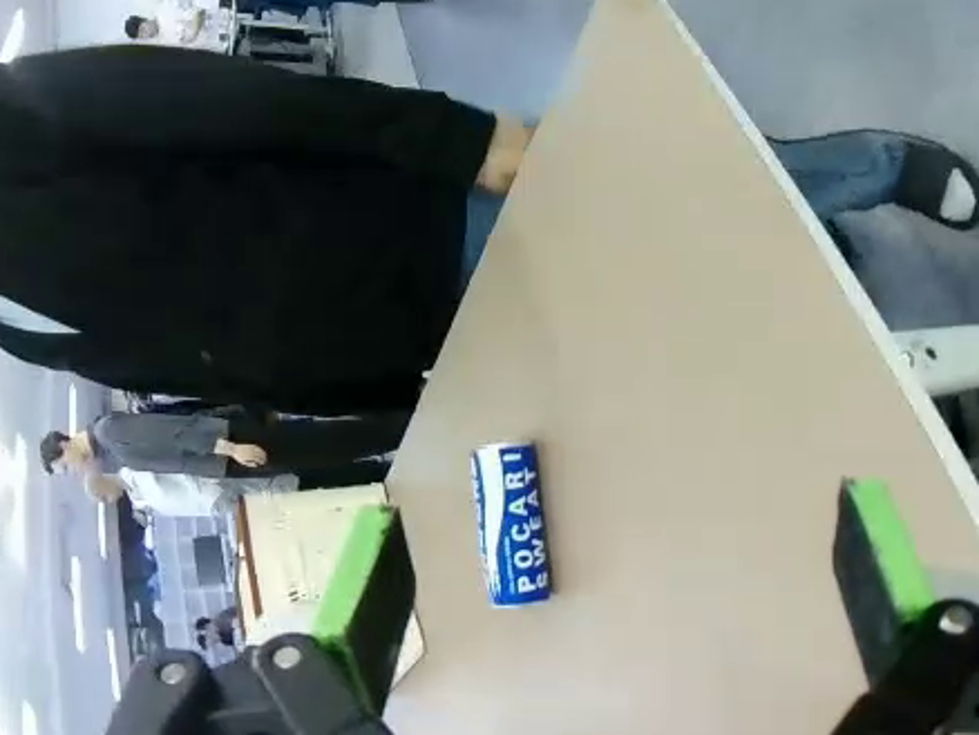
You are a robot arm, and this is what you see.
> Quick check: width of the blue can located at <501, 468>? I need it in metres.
0.05 m
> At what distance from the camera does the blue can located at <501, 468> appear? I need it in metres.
0.61 m
